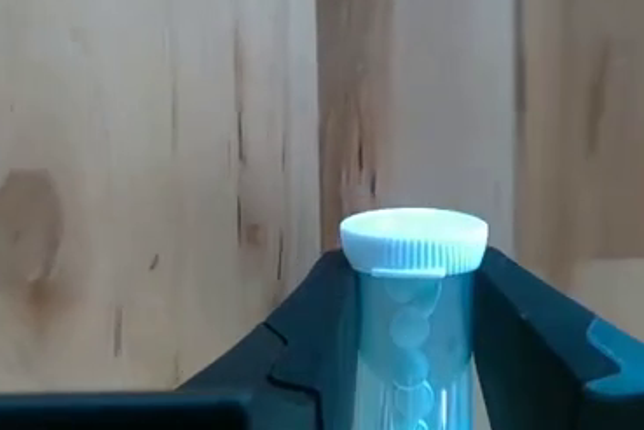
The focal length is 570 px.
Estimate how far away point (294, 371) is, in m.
0.062
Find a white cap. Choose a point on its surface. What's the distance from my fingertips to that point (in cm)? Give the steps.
Where the fingertips would meet: pixel (417, 272), depth: about 10.9 cm
White cap: pixel (416, 240), depth: about 9.3 cm
Forward = object depth - fingertip depth = 9.3 - 10.9 = -1.6 cm
Right of the fingertips: about -0.2 cm
Down from the fingertips: about -0.8 cm
Total distance = sqrt(forward^2 + right^2 + down^2) = sqrt((-1.6)^2 + (-0.2)^2 + (-0.8)^2) = 1.8 cm
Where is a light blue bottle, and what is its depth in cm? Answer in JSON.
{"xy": [416, 359], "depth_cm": 9.7}
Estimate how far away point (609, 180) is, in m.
0.131
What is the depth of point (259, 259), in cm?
12.6
